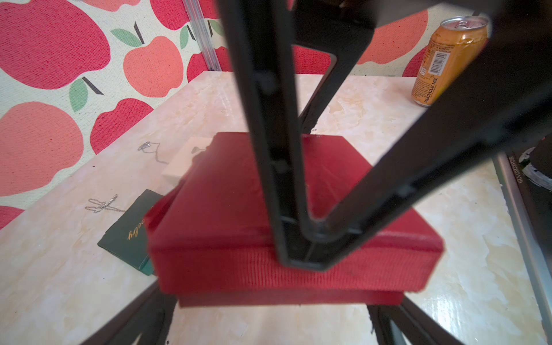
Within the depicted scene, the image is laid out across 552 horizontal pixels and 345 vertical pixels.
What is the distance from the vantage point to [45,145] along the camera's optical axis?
39.5 cm

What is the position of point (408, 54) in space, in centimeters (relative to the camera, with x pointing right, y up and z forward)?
(32.1, 25.1, 45.6)

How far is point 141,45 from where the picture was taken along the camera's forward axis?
0.52 meters

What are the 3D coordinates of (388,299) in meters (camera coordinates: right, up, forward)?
(0.040, -0.043, 0.067)

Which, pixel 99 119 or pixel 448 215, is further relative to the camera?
pixel 99 119

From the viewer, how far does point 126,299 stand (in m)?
0.23

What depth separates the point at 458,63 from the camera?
29.0cm

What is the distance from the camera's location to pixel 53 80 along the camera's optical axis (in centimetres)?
39.2

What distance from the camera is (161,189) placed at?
0.33m

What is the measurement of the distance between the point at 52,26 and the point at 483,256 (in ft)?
2.48

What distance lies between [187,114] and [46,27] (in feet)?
0.93

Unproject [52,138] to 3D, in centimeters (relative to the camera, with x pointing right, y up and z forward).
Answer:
(-45.9, 5.8, 40.3)

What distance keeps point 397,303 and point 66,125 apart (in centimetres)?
61.7

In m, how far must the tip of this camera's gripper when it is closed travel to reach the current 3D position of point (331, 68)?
0.10

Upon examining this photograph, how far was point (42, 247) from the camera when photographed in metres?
0.30

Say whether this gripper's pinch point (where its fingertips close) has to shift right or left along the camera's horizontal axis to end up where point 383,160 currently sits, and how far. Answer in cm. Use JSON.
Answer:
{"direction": "right", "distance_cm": 2.5}

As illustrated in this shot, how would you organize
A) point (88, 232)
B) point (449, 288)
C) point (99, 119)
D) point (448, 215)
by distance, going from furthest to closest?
point (99, 119) → point (88, 232) → point (448, 215) → point (449, 288)

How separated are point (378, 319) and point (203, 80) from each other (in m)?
0.67

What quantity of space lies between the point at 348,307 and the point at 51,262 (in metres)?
0.40

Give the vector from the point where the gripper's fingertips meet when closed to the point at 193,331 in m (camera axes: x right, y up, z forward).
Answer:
(-0.080, -0.104, 0.100)

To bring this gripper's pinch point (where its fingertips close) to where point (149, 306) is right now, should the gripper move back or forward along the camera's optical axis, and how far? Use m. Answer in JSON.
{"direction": "back", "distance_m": 0.022}

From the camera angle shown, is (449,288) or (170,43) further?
(170,43)

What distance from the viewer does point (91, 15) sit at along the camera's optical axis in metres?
0.43

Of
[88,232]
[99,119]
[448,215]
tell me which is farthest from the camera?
[99,119]

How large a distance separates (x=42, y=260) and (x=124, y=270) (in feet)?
0.48

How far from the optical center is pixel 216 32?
0.65 metres
